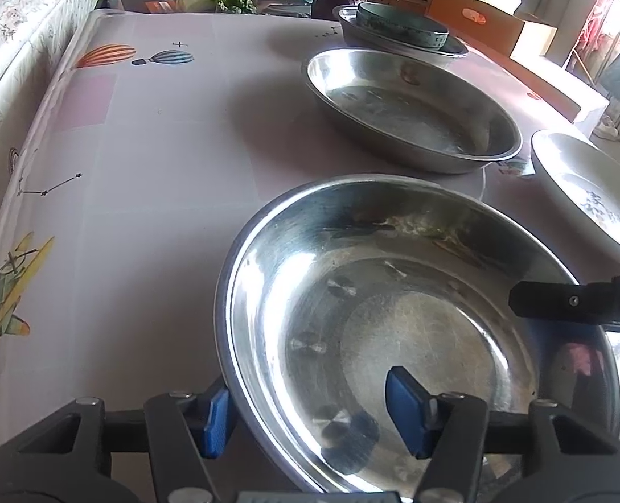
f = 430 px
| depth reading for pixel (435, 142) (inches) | 13.5 |
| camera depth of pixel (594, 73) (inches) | 84.4 |
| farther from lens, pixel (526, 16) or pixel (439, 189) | pixel (526, 16) |
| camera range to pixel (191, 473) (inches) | 2.5 |
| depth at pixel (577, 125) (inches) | 37.6 |
